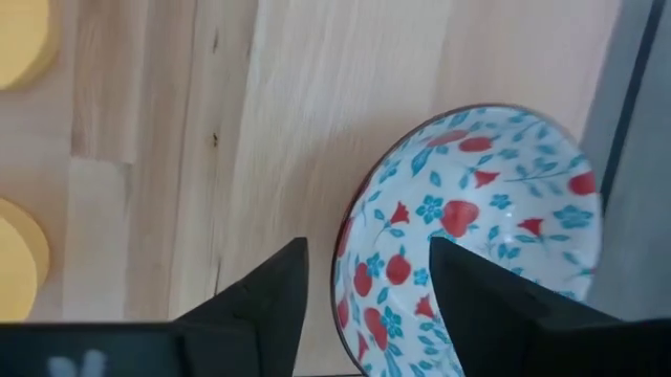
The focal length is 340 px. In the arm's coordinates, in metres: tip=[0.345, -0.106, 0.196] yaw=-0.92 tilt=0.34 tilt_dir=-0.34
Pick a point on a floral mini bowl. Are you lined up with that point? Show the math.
Floral mini bowl: at (480, 182)
Going straight down, the gripper lands at: (321, 207)
Error right in the image: about 0.071 m
Error up in the image: about 0.012 m
Image right, in the arm's axes = (cos(yaw), sin(yaw)) = (cos(-0.92), sin(-0.92)) = (0.606, -0.796)
Image up, in the arm's axes = (-sin(yaw), cos(yaw)) = (0.796, 0.606)
Move = error right * image right + error up * image up = 0.071 * (0.606, -0.796) + 0.012 * (0.796, 0.606) = (0.053, -0.049) m
Target = tip + move = (0.345, -0.106) + (0.053, -0.049) = (0.398, -0.155) m
Length of the move = sqrt(0.053^2 + (-0.049)^2) = 0.072 m
Lined up (within 0.02 m)? 0.072 >= 0.02, so no
